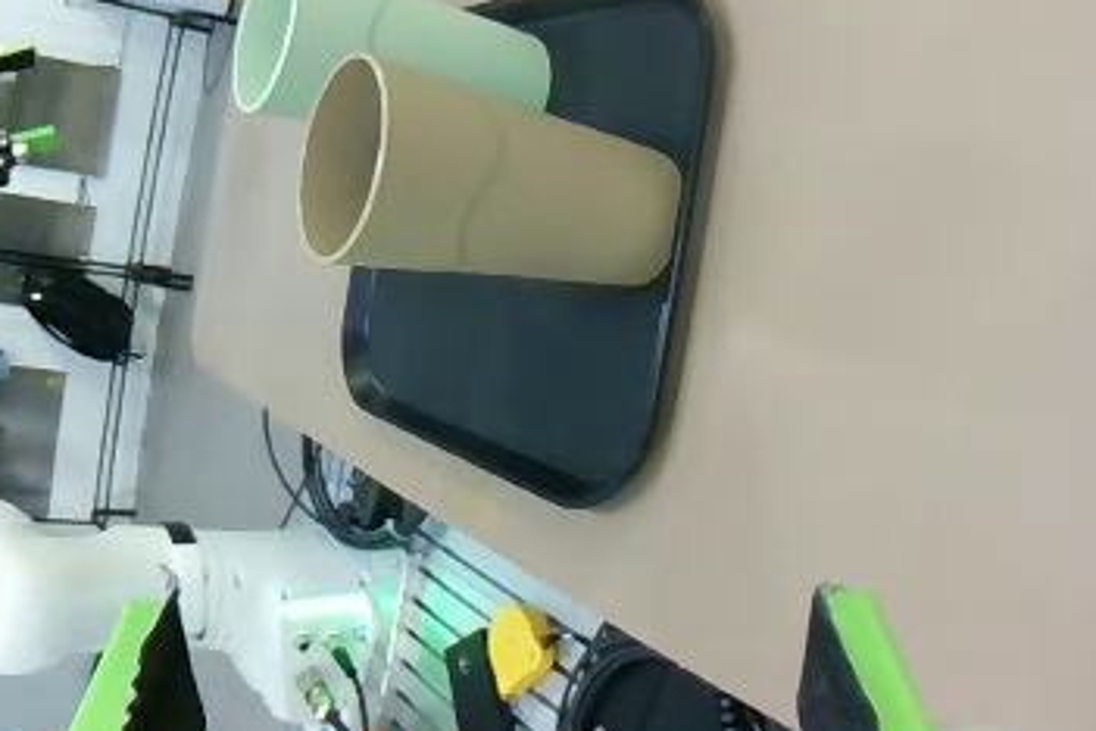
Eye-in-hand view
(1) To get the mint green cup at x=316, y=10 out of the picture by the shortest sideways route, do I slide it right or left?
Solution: left
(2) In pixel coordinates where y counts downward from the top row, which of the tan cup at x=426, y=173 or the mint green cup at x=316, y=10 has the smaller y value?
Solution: the mint green cup
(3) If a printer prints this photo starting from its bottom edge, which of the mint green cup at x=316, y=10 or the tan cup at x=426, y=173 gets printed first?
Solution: the tan cup
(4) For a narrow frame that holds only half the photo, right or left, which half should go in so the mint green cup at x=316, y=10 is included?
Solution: left
